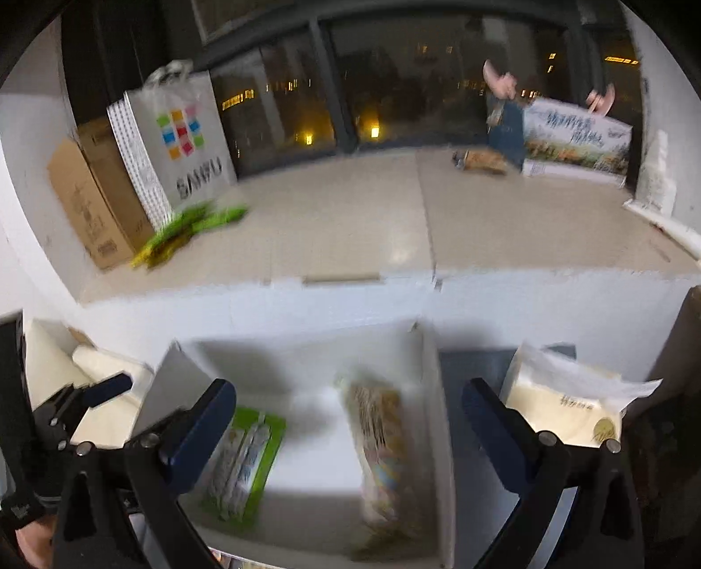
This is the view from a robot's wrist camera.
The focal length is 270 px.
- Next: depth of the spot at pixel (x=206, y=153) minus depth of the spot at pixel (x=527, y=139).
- 26.1 cm.
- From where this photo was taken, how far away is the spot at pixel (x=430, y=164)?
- 51.3 cm.
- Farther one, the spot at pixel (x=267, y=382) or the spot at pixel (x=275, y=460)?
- The spot at pixel (x=267, y=382).
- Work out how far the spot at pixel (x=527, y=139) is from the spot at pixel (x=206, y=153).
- 78.0 cm.
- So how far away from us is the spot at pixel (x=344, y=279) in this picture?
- 27.9 cm.
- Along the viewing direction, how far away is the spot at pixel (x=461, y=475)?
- 20.3 cm.
